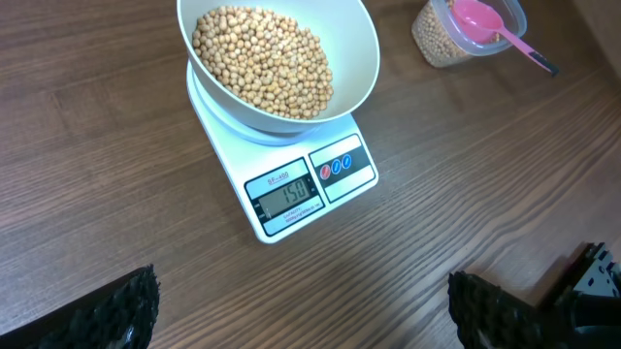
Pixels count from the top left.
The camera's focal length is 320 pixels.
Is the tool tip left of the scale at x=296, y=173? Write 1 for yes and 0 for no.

0

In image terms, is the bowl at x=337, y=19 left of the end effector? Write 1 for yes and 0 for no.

0

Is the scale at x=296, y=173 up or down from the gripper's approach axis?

down

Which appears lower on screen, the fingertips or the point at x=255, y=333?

the point at x=255, y=333

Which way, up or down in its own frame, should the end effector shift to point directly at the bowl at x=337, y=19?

up

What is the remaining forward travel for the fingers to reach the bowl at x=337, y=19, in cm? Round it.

27

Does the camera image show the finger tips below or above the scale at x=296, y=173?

below

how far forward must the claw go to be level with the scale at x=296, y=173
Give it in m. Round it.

0.21

